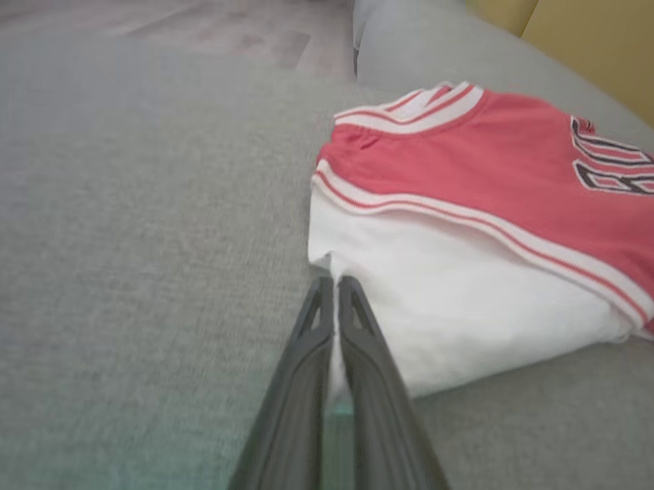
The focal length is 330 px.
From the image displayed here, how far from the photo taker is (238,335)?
0.364ft

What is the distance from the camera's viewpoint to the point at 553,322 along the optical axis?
12.4 cm

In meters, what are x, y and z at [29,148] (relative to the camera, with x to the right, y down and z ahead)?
(-0.144, -0.047, 0.161)

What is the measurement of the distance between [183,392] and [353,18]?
87.98 inches

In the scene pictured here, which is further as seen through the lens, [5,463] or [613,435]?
[613,435]

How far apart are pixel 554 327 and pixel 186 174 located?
17.4 centimetres

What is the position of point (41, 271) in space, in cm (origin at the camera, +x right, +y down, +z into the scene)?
(-10.0, 0.9, 11.5)

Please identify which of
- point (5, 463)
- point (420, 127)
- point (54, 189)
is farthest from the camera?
point (420, 127)

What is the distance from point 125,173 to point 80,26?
1.76 meters

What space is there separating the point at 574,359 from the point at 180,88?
0.28m

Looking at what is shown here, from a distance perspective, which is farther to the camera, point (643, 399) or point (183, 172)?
point (183, 172)

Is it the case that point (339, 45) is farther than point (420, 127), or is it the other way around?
point (339, 45)

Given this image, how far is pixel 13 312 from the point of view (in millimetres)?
103

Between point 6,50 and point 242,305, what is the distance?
0.977ft

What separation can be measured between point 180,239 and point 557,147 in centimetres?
22.3

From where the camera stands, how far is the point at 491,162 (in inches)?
7.45

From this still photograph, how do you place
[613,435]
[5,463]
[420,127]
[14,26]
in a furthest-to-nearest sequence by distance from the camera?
[14,26] > [420,127] > [613,435] > [5,463]

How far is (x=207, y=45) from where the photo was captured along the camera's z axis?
4.914ft

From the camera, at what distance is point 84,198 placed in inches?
5.59

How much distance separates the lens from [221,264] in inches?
5.10

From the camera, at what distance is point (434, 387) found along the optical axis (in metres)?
0.10

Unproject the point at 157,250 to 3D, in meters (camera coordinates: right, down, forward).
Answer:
(-0.065, 0.002, 0.129)

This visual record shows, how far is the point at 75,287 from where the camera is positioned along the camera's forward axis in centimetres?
11.3
